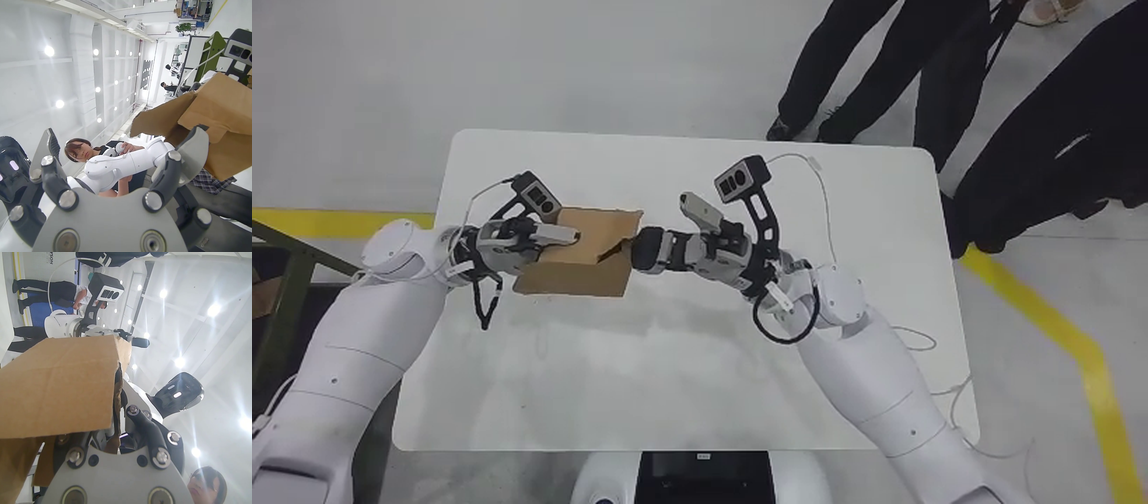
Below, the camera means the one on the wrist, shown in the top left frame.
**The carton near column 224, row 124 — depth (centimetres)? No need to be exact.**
10 centimetres

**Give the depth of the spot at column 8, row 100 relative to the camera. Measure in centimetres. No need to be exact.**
256 centimetres

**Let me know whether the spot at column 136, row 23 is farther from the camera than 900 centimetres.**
No

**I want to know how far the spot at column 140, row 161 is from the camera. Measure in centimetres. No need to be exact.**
47 centimetres

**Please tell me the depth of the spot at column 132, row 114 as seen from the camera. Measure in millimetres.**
6640 millimetres

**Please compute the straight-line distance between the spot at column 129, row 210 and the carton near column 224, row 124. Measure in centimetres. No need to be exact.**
10 centimetres

